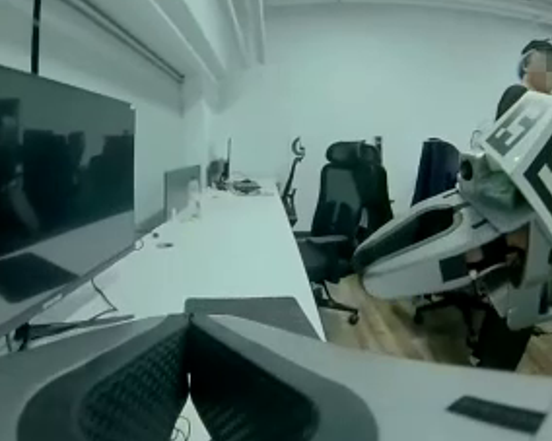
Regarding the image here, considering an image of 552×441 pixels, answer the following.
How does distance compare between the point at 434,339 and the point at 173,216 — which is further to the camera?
the point at 434,339

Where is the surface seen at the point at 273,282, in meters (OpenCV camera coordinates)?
(-0.005, 0.169, 0.826)

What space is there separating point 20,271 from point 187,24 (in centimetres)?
196.5

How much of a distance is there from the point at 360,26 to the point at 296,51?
832mm

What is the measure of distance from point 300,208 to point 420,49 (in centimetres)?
236.0

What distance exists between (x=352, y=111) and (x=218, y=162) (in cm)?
161.6

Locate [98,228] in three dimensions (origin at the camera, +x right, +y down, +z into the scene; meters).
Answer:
(-0.345, 0.026, 0.512)

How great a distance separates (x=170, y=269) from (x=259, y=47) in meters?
2.26

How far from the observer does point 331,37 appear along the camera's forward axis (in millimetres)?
3068

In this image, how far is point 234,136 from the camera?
10.709 feet

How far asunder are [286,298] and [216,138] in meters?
2.62

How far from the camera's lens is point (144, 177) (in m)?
1.65

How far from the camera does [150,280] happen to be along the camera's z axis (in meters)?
0.75

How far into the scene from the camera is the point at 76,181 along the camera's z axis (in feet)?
1.40

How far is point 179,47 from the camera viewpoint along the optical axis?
1666 mm

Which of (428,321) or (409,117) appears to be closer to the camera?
(428,321)

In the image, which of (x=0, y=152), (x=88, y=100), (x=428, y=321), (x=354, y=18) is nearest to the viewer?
(x=0, y=152)

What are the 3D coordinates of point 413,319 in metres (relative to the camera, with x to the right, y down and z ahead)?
(0.982, 0.704, 2.128)

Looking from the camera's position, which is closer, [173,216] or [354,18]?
[173,216]

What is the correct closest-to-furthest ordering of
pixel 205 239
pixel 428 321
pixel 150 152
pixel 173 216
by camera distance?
pixel 205 239, pixel 173 216, pixel 150 152, pixel 428 321

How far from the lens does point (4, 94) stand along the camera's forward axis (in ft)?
0.79

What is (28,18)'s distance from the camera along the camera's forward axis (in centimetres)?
59.3

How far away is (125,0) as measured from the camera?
95.3 cm
